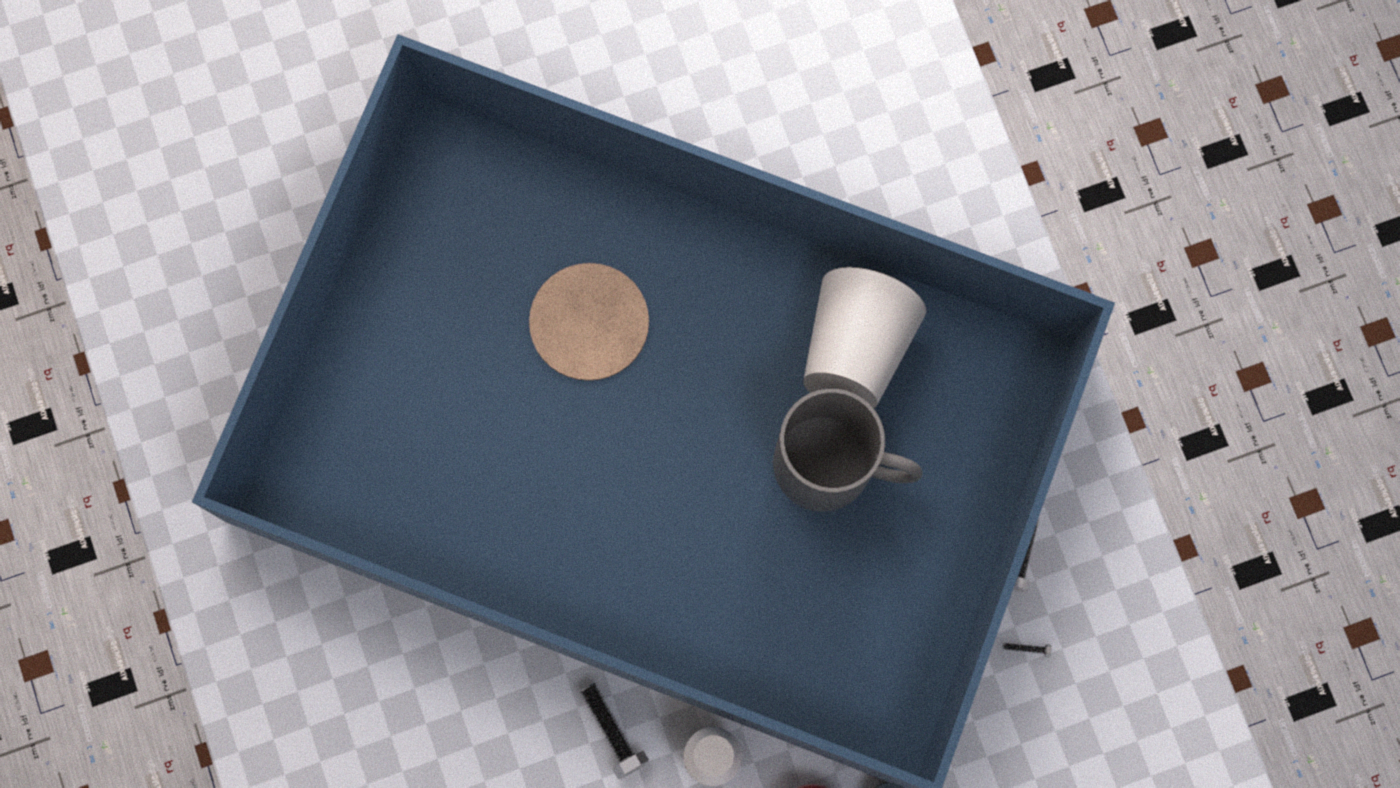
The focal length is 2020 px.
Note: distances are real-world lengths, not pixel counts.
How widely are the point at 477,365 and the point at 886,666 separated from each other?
41.4cm

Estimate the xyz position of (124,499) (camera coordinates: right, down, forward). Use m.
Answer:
(-0.680, 0.125, 2.387)

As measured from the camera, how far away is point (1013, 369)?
166.8 centimetres

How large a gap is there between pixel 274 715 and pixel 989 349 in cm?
65.2

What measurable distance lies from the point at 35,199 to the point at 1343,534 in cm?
162.4

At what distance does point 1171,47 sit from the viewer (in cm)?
251.1

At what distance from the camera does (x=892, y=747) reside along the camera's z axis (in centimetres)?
160.8

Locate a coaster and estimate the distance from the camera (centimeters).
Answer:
(589, 321), 166.7 centimeters

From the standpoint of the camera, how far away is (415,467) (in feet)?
5.401

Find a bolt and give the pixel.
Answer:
(613, 734)

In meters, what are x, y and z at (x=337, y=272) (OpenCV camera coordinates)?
(-0.298, -0.100, 1.658)

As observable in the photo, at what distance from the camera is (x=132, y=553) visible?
2375 mm

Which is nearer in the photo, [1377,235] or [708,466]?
[708,466]

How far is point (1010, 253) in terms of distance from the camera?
169.0 centimetres

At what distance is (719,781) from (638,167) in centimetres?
50.6

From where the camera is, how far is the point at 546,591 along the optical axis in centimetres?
162.8

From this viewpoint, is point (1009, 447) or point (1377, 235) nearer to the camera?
point (1009, 447)

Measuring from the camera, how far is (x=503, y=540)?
163.6cm
